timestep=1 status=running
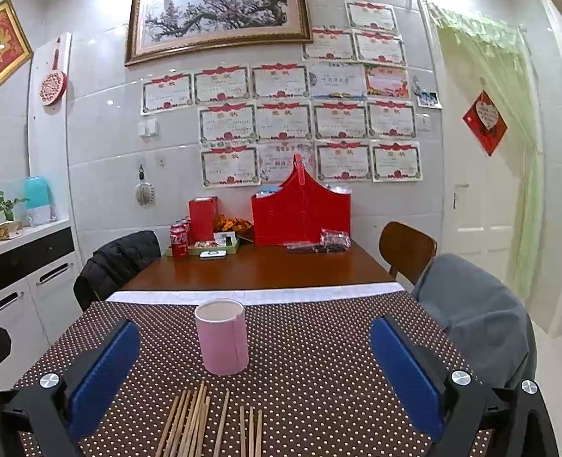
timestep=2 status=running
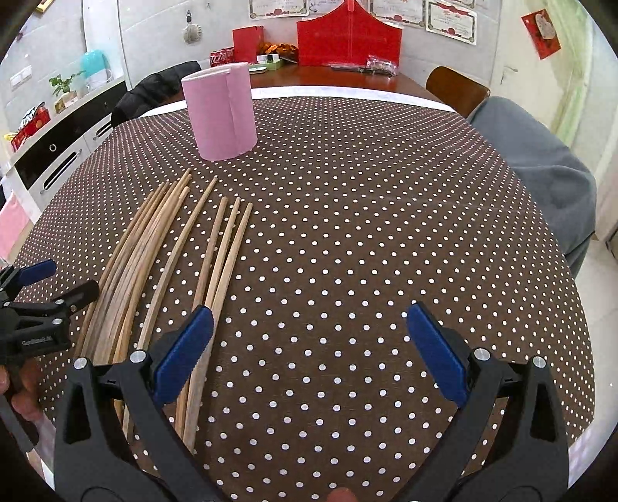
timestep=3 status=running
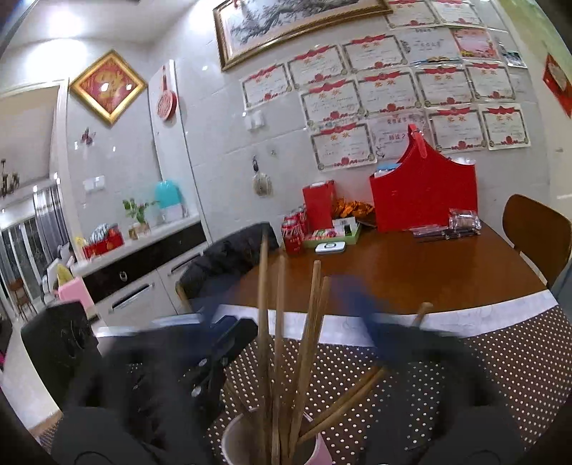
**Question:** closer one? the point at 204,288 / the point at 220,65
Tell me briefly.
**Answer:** The point at 204,288, I think.

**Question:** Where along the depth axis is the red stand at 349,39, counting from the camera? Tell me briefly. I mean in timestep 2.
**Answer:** It's roughly 663 millimeters from the lens.

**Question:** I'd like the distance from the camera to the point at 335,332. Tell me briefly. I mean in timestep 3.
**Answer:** It's roughly 347 millimeters from the lens.

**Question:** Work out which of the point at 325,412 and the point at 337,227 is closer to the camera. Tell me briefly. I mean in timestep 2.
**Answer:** Pretty sure it's the point at 325,412.

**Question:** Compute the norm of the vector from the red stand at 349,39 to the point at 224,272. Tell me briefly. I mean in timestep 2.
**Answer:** I get 954 millimeters.

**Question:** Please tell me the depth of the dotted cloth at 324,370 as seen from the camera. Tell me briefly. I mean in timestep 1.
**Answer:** I'd say 429 millimeters.

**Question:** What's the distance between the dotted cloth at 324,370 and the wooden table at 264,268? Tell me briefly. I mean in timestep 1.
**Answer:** Looks like 528 millimeters.

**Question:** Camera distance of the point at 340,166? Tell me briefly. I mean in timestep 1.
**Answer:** Looks like 1325 millimeters.

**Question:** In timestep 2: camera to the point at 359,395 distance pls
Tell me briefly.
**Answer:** Maybe 108 millimeters.

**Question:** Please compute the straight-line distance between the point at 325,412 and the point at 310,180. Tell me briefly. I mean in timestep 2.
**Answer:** roughly 199 millimeters

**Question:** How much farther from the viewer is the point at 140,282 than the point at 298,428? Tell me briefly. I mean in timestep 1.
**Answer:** It's 508 millimeters deeper.

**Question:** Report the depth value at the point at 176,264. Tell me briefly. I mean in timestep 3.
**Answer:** Estimated at 1181 millimeters.

